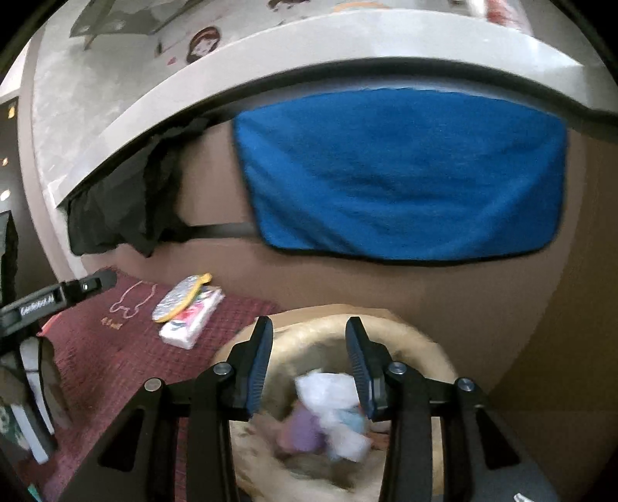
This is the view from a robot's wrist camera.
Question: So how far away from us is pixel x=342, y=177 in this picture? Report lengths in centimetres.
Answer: 21.1

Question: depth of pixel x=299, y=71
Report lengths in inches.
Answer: 6.4

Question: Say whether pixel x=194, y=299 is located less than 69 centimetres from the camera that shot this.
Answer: Yes

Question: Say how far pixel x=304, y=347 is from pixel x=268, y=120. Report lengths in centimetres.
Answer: 26.0

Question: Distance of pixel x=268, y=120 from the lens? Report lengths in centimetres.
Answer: 20.4

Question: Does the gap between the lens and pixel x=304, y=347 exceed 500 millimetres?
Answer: No

